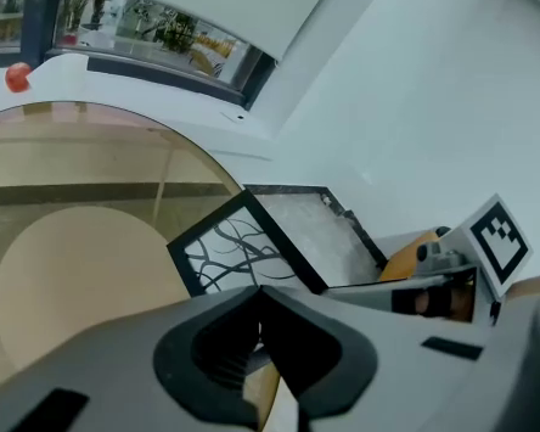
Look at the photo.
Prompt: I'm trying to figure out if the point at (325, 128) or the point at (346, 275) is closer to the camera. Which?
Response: The point at (325, 128).

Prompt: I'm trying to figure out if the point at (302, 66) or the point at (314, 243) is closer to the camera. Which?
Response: The point at (302, 66).

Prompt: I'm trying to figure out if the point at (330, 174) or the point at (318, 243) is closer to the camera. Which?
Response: The point at (318, 243).

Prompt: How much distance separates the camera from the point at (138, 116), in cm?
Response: About 29cm.

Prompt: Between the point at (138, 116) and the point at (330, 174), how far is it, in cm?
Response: About 135cm.

